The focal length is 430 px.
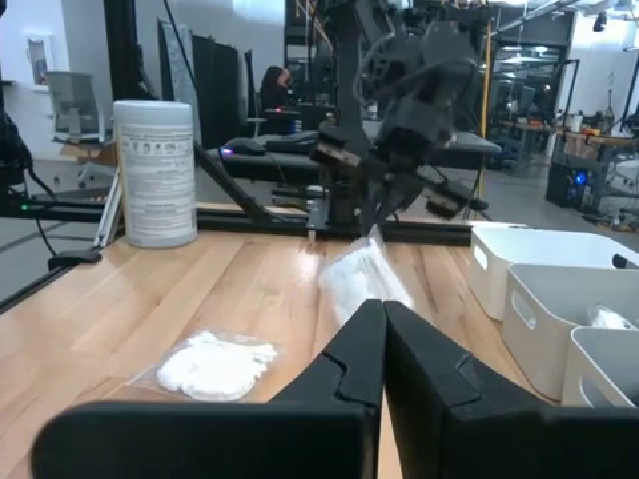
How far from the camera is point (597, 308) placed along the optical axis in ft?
1.475

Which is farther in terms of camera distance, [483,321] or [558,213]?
[558,213]

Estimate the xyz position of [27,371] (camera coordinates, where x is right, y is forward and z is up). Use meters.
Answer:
(-0.245, 0.373, -0.112)

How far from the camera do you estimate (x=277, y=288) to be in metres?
0.546

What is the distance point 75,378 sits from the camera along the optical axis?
14.44 inches

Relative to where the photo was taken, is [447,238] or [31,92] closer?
[447,238]

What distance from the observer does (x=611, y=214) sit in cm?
343.8

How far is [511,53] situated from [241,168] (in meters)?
4.492

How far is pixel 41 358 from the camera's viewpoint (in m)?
0.391

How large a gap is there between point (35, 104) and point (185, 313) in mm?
4655

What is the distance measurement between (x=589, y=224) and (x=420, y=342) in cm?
394.2

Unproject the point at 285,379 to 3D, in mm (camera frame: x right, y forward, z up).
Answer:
(-29, 374, -122)

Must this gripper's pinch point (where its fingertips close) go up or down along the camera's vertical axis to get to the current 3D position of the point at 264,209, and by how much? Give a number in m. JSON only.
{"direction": "up", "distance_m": 0.071}

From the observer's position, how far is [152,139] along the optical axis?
61.4 cm

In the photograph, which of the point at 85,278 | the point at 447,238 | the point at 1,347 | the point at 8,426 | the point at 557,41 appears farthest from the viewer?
the point at 557,41

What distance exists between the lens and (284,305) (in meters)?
0.505

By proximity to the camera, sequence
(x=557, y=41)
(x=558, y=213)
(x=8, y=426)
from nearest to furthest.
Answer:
(x=8, y=426) → (x=558, y=213) → (x=557, y=41)

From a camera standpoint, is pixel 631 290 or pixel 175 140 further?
pixel 175 140

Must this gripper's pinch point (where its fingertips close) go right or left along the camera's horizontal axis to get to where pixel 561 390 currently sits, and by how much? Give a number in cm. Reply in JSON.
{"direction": "right", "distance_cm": 18.6}

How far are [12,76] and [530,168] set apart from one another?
17.255 feet

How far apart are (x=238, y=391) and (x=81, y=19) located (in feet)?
15.852

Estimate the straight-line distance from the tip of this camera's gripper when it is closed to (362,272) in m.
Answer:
0.352

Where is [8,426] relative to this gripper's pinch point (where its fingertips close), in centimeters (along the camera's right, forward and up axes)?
(-23.7, 20.7, -11.4)

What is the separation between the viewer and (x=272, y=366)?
39.2 cm

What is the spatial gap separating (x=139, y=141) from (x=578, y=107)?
16.357 feet

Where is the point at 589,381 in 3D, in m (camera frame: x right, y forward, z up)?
(0.197, 0.297, -0.104)

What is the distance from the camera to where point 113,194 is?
0.687 metres
